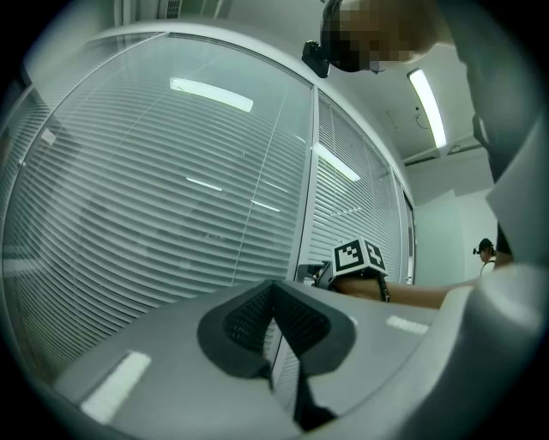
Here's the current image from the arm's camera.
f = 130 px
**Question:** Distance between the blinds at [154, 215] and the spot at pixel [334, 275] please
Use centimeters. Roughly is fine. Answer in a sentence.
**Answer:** The real-world distance between the blinds at [154, 215] and the spot at pixel [334, 275] is approximately 38 centimeters.

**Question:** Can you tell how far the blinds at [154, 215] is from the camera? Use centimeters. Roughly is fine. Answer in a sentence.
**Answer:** The distance from the camera to the blinds at [154, 215] comes out to 23 centimeters.

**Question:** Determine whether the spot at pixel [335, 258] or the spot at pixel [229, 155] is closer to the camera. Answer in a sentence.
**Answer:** Of the spot at pixel [335, 258] and the spot at pixel [229, 155], nearest the camera position is the spot at pixel [335, 258].

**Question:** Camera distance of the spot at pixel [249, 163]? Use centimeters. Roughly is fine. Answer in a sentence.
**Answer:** The photo places the spot at pixel [249, 163] at a depth of 36 centimeters.

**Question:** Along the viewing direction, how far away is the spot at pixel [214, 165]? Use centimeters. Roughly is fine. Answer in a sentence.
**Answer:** From the viewpoint of this photo, the spot at pixel [214, 165] is 31 centimeters away.

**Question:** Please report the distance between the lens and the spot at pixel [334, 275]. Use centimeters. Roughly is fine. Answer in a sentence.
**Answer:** The spot at pixel [334, 275] is at a depth of 20 centimeters.

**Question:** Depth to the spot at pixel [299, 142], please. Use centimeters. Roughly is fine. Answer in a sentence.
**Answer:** Looking through the camera, the spot at pixel [299, 142] is about 47 centimeters away.

